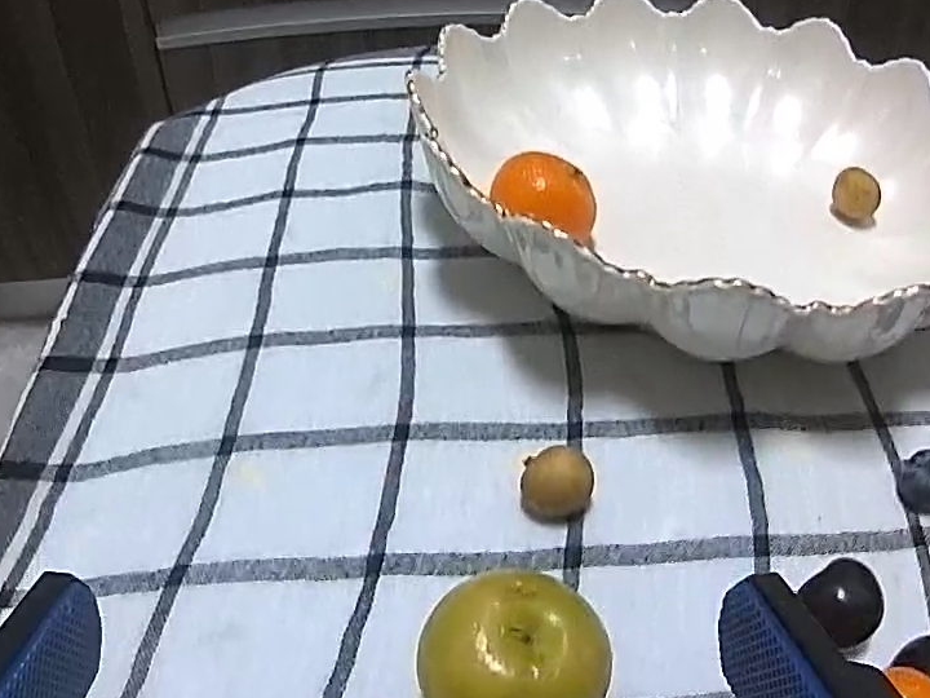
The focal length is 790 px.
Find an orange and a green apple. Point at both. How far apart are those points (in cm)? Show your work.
Orange: at (544, 188), depth ~ 31.0 cm
Green apple: at (516, 661), depth ~ 17.0 cm
Difference in the image plane ~ 14.0 cm
Depth difference = 31.0 - 17.0 = 14.0 cm
Straight-line distance = sqrt(difference in the image plane**2 + depth difference**2) = sqrt(14.0**2 + 14.0**2) = 19.8 cm
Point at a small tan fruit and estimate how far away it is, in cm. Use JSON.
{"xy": [558, 480], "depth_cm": 23.9}
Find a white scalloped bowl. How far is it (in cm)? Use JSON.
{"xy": [709, 129], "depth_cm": 40.9}
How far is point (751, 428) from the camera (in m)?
0.268
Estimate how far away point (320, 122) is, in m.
0.445
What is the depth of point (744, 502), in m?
0.245
